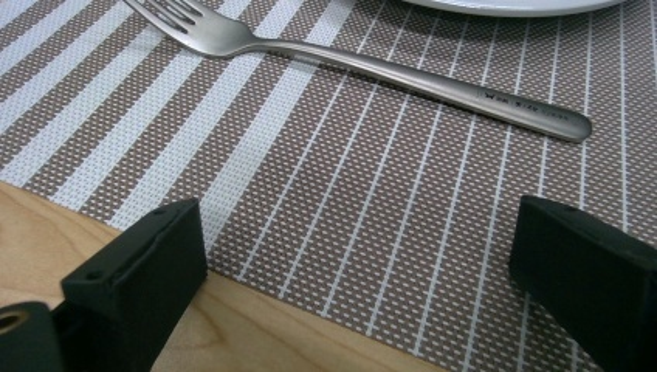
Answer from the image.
Operator: Which is farther from the spot the photo was taken from, the surface at (262, 208) or the surface at (614, 321)?
Robot: The surface at (262, 208)
Operator: the surface at (533, 340) further than 6 cm from cam
Robot: Yes
Operator: Need depth of the surface at (490, 354) from the camera. Roughly is fine.
Robot: 9 cm
Operator: what is distance of the surface at (323, 33) to the camera
Roughly is fine.
Robot: 15 cm
Operator: What is the depth value of the surface at (251, 351)? Roughly is fine.
Robot: 9 cm
Operator: What's the camera depth reading for the surface at (389, 312)? Roughly is fine.
Robot: 9 cm
Operator: What's the as-the-crow-flies distance from the surface at (389, 312) to the surface at (614, 321)? Roughly is fine.
Robot: 5 cm
